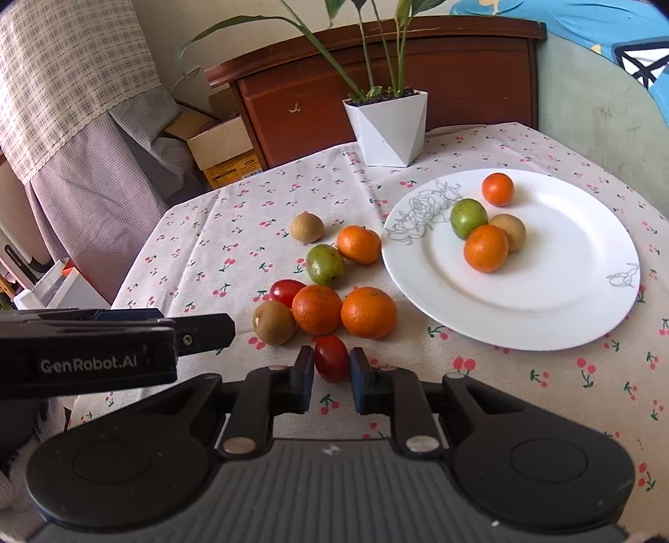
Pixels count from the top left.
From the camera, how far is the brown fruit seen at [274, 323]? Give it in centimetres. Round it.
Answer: It's about 18 cm away.
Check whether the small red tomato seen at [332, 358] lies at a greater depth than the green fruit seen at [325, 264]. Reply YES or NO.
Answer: NO.
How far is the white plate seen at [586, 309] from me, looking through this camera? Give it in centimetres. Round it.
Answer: About 14 cm.
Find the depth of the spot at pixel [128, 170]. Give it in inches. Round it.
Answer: Somewhere near 17 in.
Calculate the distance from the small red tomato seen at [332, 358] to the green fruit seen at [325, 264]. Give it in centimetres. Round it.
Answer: It comes to 9 cm.
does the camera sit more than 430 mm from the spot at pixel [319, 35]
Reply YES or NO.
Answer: NO.
